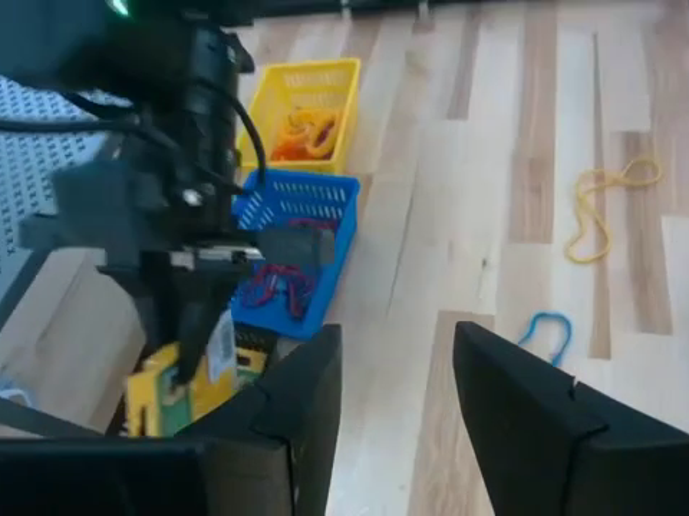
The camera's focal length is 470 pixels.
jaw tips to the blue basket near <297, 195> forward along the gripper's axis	349 mm
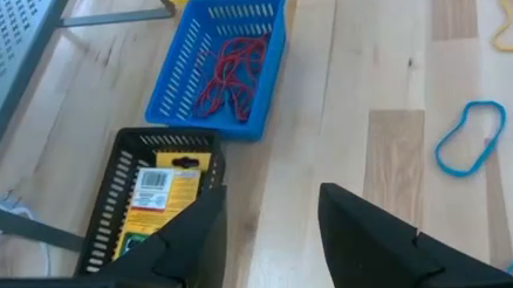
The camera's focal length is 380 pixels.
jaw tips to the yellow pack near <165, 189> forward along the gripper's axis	225 mm
